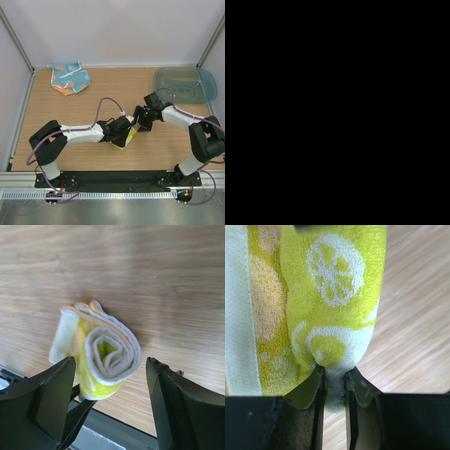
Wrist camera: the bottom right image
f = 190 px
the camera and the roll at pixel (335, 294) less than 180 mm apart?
yes
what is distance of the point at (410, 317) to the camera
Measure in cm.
approximately 16.7 cm
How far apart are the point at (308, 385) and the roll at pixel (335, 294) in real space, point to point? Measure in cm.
approximately 4.6 cm
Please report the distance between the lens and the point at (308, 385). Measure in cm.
approximately 9.1 cm
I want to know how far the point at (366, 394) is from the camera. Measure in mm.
approximately 79 mm
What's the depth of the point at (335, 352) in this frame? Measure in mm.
approximately 105 mm
